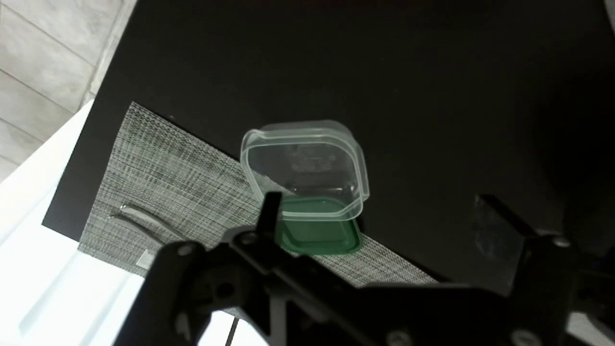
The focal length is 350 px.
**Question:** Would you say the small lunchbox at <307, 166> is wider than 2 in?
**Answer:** Yes.

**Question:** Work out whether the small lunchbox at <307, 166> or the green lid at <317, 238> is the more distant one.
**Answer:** green lid

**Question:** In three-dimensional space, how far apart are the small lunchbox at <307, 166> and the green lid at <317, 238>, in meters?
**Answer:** 0.11

